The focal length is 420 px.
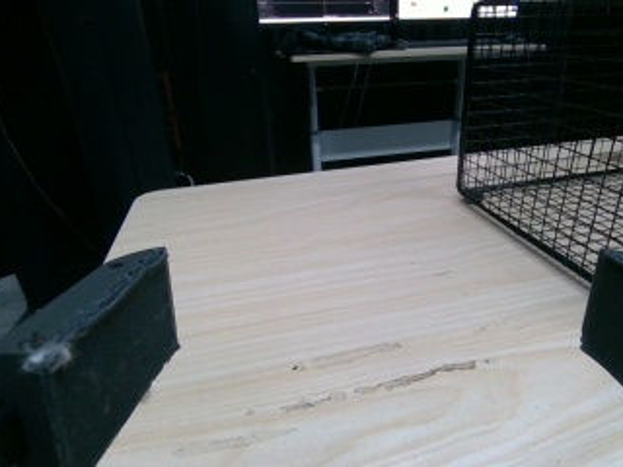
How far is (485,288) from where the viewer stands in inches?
10.27

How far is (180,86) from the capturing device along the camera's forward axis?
1723mm

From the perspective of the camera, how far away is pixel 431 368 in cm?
20.3

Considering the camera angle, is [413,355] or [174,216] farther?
[174,216]

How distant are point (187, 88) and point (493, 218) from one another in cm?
162.2

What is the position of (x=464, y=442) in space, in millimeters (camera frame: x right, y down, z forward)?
(62, 84, 165)

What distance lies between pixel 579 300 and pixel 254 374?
0.193 metres

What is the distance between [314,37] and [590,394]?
70.34 inches

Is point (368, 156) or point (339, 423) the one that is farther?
point (368, 156)

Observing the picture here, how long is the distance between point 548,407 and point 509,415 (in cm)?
1.8

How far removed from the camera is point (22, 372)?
0.055 meters

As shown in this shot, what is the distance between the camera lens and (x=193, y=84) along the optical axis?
1.722m

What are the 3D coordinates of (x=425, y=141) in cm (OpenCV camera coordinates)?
(54.2, -43.9, 197.3)

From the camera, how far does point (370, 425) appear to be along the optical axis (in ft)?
0.582

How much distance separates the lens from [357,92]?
2.119 m

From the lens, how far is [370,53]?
67.36 inches

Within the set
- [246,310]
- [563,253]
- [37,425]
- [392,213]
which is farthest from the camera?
[392,213]
